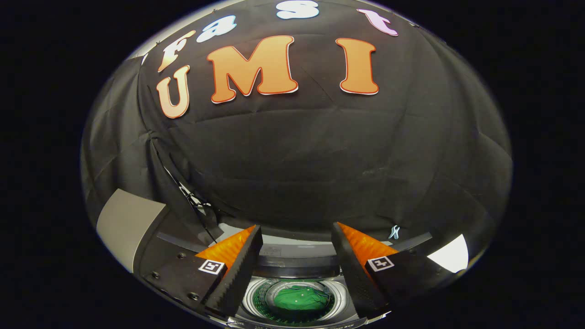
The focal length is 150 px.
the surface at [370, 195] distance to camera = 0.75 meters
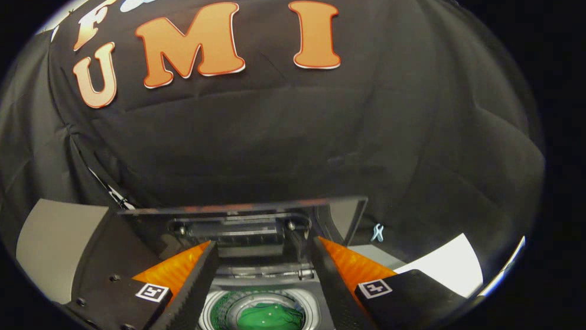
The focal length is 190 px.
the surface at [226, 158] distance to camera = 0.74 meters
